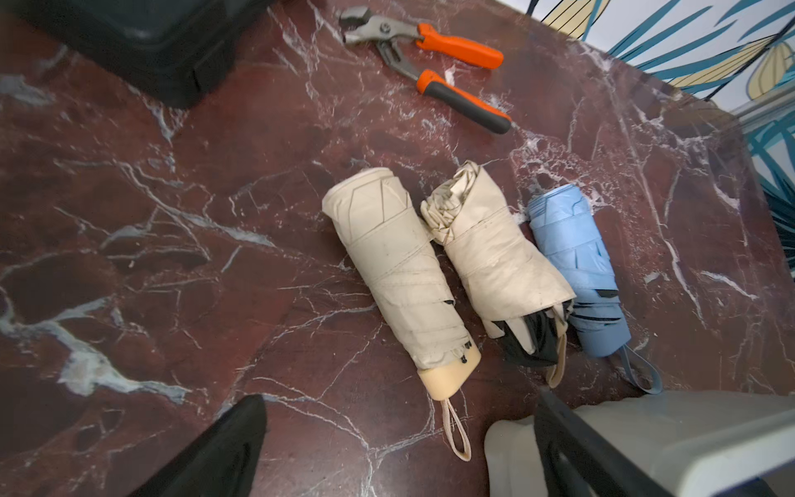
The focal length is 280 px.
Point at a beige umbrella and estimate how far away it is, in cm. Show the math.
Position in the image: (382, 232)
Endpoints: (391, 328), (452, 295)
Size in pixels = sqrt((452 - 391)^2 + (328 - 295)^2) = 69 px
Actual size ≈ 5.0 cm
Depth = focal length * actual size / size in pixels = 280 * 5.0 / 69 = 20.3 cm
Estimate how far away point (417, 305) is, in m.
0.195
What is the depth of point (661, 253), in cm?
36.8
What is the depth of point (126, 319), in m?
0.175
